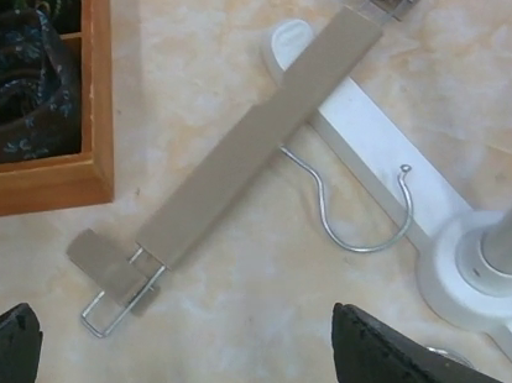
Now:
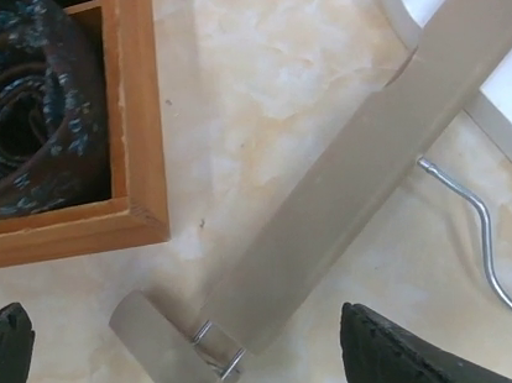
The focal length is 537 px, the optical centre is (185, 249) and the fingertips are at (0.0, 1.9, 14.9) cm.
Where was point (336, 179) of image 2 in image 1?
[230, 155]
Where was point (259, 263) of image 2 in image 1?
[177, 207]
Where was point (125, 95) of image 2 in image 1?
[94, 91]
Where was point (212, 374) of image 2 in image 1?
[141, 276]
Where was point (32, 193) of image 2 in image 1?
[31, 137]
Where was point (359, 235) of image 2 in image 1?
[244, 198]
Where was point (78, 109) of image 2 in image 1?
[68, 86]
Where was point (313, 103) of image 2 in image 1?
[218, 118]
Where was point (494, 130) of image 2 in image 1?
[328, 138]
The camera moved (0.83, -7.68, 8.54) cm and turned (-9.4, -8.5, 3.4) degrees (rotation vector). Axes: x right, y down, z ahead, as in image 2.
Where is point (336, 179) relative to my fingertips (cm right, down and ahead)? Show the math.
Match in image 1: (230, 155)
Lens distortion: small
With the camera's turn undone = (230, 155) rotated by (9.4, 8.5, -3.4) degrees = (307, 52)
Shift in y = 52 - 179 = -127 px
Pixels from centre = 52 - 249 = -197 px
Depth = (focal length * move down - pixels from centre * move ahead) / shift = (537 * (-7.68) - (-197) * 8.54) / (-127) = (-4124.16 - (-1682.38)) / (-127) = -2441.78 / (-127) = 19.2 cm
Right of the camera = (x - centre x) * depth / focal length = (336 - 185) * 19.2 / 537 = 5.4 cm
Down from the camera = (y - centre y) * depth / focal length = (179 - 249) * 19.2 / 537 = -2.5 cm
From the fingertips = (right, down, depth) - fingertips = (5.4, -2.5, 19.2) - (0.0, 1.9, 14.9) = (5.4, -4.4, 4.3) cm
Between the fingers? no
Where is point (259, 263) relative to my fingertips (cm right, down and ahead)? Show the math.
Match in image 1: (177, 207)
Lens distortion: small
With the camera's turn undone = (177, 207) rotated by (9.4, 8.5, -3.4) degrees = (253, 114)
Shift in y = 114 - 263 = -149 px
Pixels from centre = 114 - 249 = -135 px
Depth = (focal length * move down - pixels from centre * move ahead) / shift = (537 * (-7.68) - (-135) * 8.54) / (-149) = (-4124.16 - (-1152.9)) / (-149) = -2971.26 / (-149) = 19.9 cm
Right of the camera = (x - centre x) * depth / focal length = (259 - 185) * 19.9 / 537 = 2.7 cm
Down from the camera = (y - centre y) * depth / focal length = (263 - 249) * 19.9 / 537 = 0.5 cm
From the fingertips = (right, down, depth) - fingertips = (2.7, 0.5, 19.9) - (0.0, 1.9, 14.9) = (2.7, -1.4, 5.0) cm
Between the fingers? no
